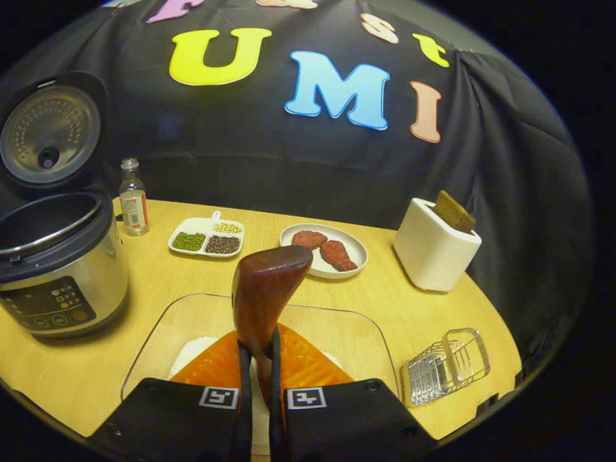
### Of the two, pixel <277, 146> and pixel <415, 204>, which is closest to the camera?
Pixel <415, 204>.

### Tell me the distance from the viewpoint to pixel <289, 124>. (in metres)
Approx. 0.630m.

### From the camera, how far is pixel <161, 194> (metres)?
Approx. 0.606m.

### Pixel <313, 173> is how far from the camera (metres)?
Approx. 0.732m.

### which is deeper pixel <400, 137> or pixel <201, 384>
Pixel <400, 137>.

